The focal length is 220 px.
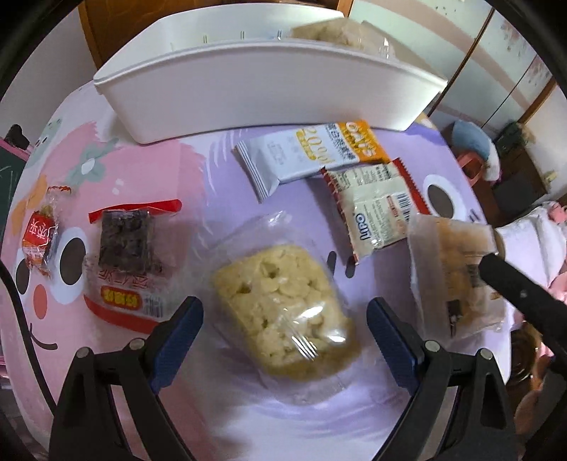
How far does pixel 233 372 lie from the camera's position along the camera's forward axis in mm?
113

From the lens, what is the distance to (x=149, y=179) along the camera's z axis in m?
0.15

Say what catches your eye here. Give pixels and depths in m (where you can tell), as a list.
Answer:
- orange-tipped oat bar [312,152]: 0.151 m
- small red sweet [37,237]
- red-edged wrapper [124,241]: 0.111 m
- tablecloth [198,177]: 0.156 m
- cream-and-red packet [375,209]: 0.142 m
- white bin [255,84]: 0.131 m

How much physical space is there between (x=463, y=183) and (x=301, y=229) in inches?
8.87

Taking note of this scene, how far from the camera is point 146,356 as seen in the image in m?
0.06

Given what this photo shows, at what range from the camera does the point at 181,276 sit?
0.426 ft

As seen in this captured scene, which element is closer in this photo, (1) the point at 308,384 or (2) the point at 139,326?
(1) the point at 308,384

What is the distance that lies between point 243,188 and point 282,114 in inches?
3.09

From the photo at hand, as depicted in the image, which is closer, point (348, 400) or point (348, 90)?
point (348, 400)

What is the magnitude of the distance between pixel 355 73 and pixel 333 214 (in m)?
0.12

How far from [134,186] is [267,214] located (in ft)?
0.38

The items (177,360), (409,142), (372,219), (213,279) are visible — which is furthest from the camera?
(409,142)

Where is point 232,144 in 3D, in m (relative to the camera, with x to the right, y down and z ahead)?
(-0.042, -0.082, 0.170)

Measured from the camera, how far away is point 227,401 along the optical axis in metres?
0.11

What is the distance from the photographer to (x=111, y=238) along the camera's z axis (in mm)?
109

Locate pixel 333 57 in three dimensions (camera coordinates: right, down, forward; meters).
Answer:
(0.037, -0.129, 0.111)

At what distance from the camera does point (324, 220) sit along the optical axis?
0.15 metres

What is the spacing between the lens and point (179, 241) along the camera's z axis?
5.42 inches
